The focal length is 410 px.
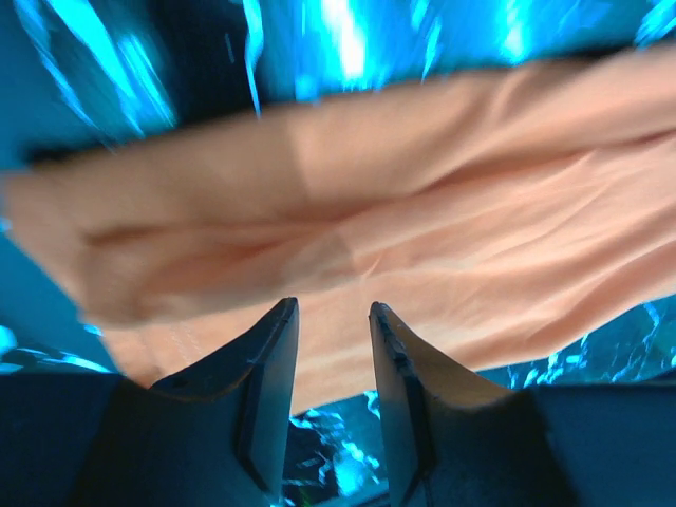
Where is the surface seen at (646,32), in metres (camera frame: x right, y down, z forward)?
(0.112, -0.082, 0.149)

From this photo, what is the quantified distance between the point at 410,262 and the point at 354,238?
33 mm

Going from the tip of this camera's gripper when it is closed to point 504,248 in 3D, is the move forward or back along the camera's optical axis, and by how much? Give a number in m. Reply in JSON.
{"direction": "forward", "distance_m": 0.032}

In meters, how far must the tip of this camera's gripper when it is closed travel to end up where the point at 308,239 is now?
0.03

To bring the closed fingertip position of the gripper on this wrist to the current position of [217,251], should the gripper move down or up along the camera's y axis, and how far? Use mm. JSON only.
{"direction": "up", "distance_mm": 21}

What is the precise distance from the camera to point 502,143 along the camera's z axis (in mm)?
150

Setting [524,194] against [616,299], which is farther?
[616,299]

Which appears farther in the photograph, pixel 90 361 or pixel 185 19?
pixel 90 361

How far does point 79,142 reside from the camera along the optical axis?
0.13 m

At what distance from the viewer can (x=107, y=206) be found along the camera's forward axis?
136mm

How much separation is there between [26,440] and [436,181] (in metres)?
0.14

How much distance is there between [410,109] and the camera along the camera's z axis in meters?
0.14

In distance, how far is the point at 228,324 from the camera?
17.3 cm

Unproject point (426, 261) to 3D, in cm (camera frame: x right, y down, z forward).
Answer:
(3.7, 0.2, 17.6)

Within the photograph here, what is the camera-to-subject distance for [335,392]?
0.24m

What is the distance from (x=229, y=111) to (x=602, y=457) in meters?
0.13

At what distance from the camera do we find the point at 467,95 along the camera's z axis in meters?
0.14

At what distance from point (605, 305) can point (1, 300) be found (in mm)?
300

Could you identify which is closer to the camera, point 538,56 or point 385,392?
point 385,392

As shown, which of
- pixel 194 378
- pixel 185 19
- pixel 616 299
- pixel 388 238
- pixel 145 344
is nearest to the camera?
pixel 194 378

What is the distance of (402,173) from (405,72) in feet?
0.11

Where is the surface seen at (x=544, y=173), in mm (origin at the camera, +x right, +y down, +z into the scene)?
(80, -33, 160)

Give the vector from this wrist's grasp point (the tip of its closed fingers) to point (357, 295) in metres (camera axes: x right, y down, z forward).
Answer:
(0.010, -0.001, 0.045)

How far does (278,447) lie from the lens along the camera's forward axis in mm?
117

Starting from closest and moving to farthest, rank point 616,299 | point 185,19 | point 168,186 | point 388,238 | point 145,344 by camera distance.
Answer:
point 185,19 < point 168,186 < point 388,238 < point 145,344 < point 616,299

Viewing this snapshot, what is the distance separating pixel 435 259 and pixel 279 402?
3.66 inches

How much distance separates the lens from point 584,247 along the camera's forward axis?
0.647 ft
